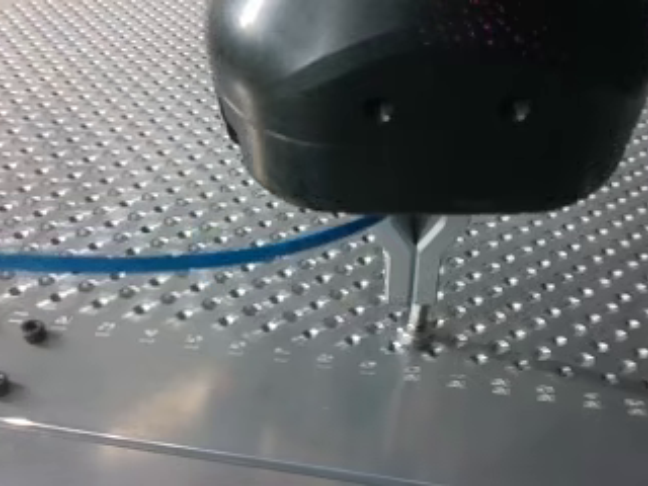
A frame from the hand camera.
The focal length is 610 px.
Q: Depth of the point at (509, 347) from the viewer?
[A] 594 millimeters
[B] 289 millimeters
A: B
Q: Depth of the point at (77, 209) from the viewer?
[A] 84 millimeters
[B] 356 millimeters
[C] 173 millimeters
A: B
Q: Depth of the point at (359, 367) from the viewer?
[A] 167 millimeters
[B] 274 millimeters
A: B
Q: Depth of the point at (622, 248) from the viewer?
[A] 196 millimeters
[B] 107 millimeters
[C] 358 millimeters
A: C
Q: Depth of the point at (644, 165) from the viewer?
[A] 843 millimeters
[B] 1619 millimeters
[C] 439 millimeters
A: C
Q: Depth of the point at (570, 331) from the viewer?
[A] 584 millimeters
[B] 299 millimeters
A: B
